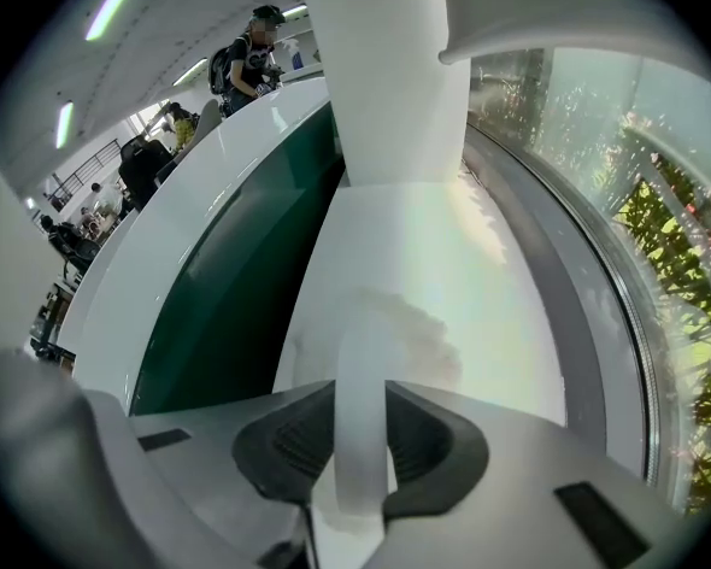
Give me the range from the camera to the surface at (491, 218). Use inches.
8.6in from the camera.
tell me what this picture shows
a fisheye view of a gripper around a white, rounded object over a white surface, with a window and plants on the right and an office on the left.
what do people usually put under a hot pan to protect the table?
a trivet
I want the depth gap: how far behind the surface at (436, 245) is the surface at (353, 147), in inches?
1.7in behind.
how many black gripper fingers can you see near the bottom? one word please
two
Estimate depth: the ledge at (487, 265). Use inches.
Estimated at 7.1in.
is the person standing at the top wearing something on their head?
yes, they're wearing a dark cap.
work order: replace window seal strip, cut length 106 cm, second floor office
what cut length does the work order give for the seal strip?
106 cm
